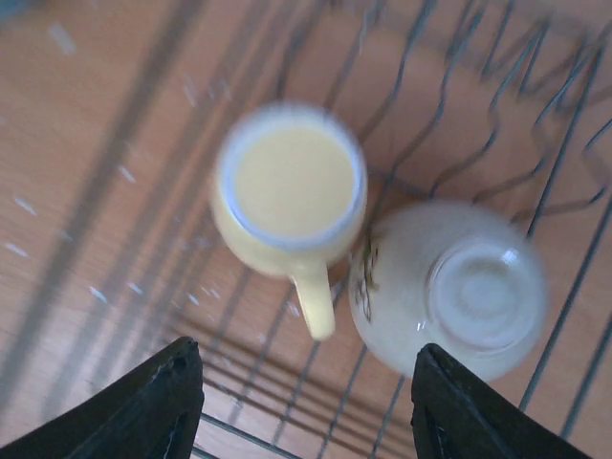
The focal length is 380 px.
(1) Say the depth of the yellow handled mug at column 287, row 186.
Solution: Roughly 0.146 meters from the viewpoint.
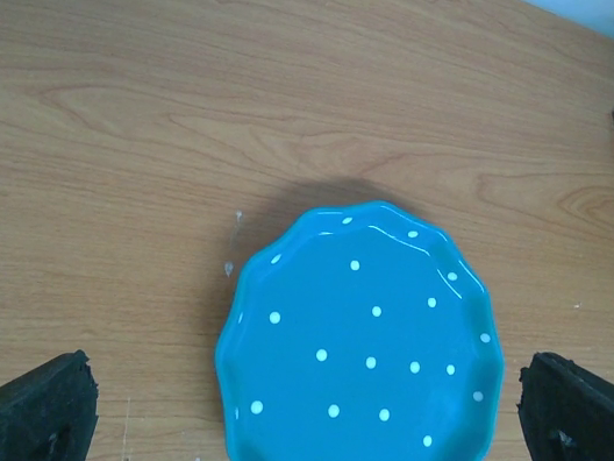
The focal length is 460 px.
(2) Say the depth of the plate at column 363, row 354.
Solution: Roughly 0.291 meters from the viewpoint.
